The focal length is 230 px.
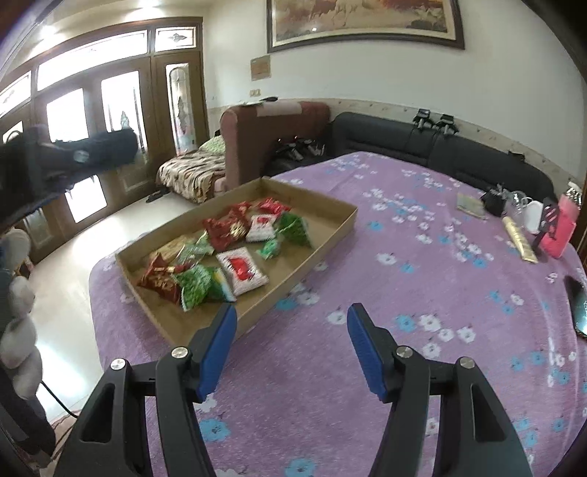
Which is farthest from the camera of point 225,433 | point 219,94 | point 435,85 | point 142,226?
point 219,94

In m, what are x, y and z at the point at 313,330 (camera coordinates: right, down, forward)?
(0.020, 0.079, 0.207)

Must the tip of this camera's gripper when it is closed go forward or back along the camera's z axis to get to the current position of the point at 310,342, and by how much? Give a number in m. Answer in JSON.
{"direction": "forward", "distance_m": 0.067}

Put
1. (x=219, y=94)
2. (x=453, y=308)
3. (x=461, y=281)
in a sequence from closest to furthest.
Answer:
(x=453, y=308) → (x=461, y=281) → (x=219, y=94)

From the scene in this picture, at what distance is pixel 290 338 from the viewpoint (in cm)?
20.0

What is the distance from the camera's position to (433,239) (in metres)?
0.318

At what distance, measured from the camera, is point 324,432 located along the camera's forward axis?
0.126 m

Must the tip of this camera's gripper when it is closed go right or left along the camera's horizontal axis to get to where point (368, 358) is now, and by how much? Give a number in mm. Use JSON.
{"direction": "right", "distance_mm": 29}

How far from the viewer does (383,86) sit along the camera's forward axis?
1.332 metres

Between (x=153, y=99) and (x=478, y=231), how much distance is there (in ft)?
10.989

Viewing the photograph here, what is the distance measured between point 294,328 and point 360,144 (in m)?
1.603

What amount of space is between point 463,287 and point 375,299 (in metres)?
0.138

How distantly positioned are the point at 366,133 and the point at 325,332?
5.271ft

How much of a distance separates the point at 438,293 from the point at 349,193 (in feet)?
0.910

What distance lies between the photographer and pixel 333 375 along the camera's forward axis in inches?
6.58

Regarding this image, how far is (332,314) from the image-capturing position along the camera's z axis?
8.72 inches

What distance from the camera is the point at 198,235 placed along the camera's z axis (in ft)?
1.075

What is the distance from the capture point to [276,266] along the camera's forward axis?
0.902 feet

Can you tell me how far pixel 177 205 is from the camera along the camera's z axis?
7.153 ft

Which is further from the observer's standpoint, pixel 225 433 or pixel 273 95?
pixel 273 95

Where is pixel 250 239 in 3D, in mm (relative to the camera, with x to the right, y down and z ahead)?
(-58, -12, 303)

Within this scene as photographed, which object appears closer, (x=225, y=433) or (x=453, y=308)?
(x=225, y=433)

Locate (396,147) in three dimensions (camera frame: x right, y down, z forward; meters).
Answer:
(0.713, -0.692, 1.321)

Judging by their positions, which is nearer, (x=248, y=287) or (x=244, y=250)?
(x=248, y=287)

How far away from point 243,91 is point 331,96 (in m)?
1.246

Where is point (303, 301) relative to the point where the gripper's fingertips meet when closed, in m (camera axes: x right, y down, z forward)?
(0.011, 0.020, 0.107)

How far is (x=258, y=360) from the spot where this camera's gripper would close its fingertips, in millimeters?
86
